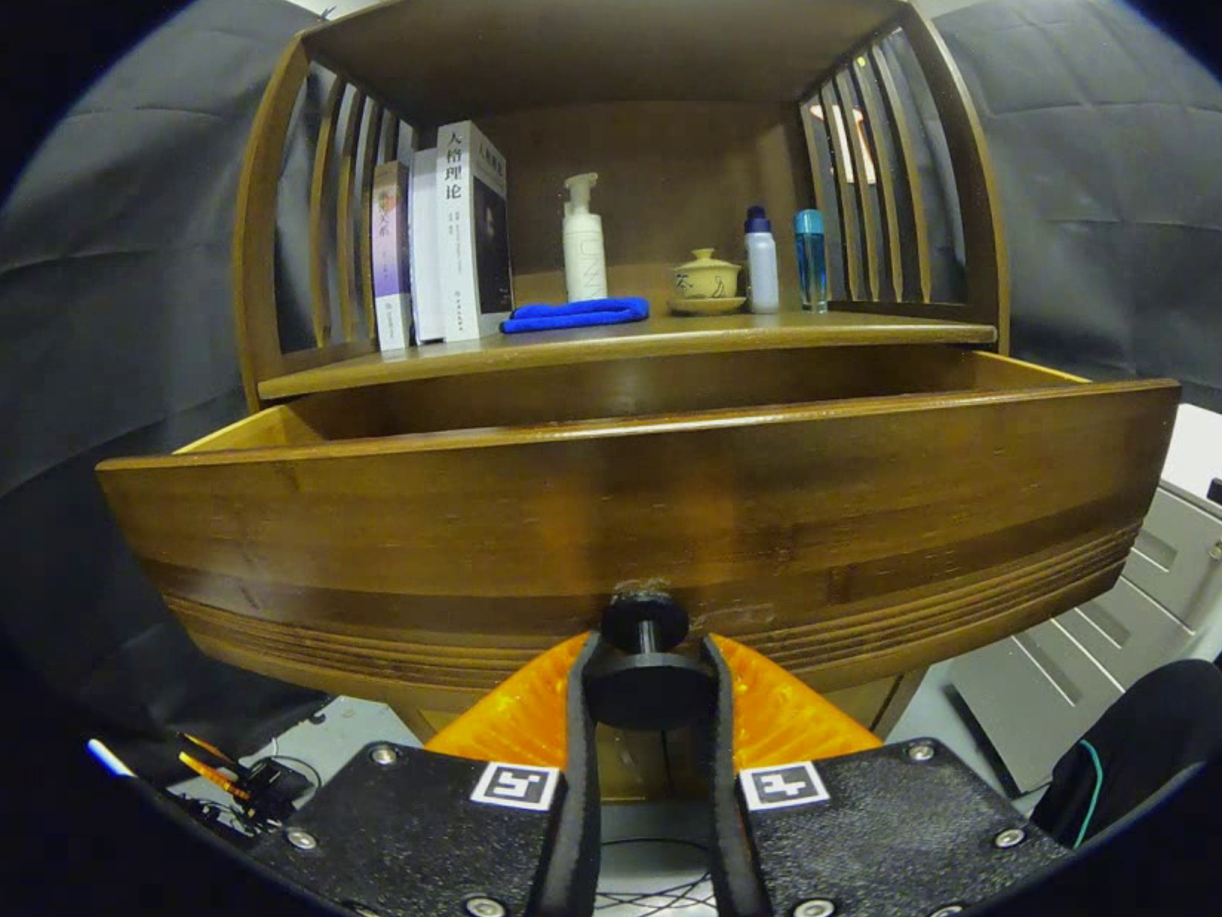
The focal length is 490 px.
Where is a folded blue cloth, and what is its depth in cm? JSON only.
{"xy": [577, 316], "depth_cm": 44.8}
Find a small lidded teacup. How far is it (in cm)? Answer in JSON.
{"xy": [709, 279], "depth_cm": 47.9}
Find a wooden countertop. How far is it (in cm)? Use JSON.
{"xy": [639, 337], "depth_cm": 27.2}
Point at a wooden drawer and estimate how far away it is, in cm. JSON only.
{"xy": [639, 509], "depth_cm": 14.5}
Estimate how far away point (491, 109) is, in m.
0.477
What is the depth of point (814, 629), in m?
0.161
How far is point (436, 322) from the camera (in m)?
0.432
